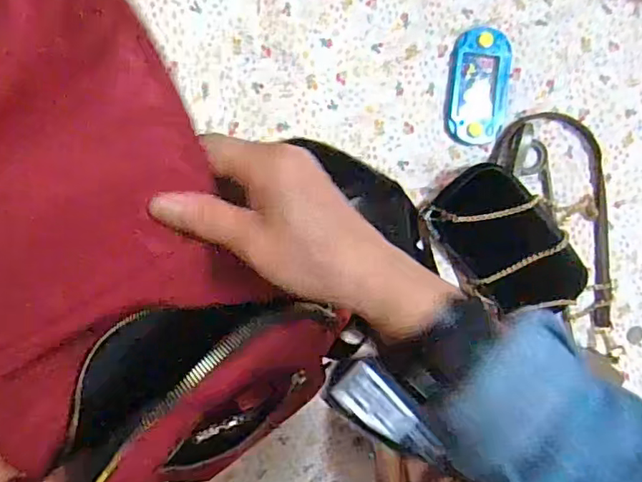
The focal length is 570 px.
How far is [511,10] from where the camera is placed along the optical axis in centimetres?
67.0

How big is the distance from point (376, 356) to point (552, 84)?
504mm

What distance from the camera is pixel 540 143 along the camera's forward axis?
0.68m

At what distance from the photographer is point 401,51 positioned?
25.73 inches

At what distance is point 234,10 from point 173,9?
6.9 cm

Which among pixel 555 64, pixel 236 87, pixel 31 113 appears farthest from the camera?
pixel 555 64

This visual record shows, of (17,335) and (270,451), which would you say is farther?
(270,451)

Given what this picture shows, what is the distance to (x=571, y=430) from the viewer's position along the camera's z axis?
0.30m

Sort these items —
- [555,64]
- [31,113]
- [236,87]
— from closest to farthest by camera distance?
[31,113]
[236,87]
[555,64]

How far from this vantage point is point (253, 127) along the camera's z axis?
2.040 feet

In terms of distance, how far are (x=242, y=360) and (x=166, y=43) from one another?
0.31 m

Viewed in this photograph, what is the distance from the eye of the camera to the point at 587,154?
0.69 m

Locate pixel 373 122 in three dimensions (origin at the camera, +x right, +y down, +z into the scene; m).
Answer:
(0.058, -0.134, 0.655)

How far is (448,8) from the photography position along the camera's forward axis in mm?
656

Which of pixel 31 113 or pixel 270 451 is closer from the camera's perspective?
pixel 31 113

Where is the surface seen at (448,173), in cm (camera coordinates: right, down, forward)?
(14.7, -7.8, 67.7)

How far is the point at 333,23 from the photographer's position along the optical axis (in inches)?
24.72

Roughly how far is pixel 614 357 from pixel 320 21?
0.51 meters

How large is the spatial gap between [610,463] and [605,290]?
0.48 meters

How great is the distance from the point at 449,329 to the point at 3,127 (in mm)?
256

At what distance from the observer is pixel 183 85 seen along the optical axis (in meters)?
0.57

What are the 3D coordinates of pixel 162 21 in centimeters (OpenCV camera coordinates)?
(-15.3, -21.0, 54.7)

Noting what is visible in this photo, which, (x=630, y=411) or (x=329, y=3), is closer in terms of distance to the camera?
(x=630, y=411)
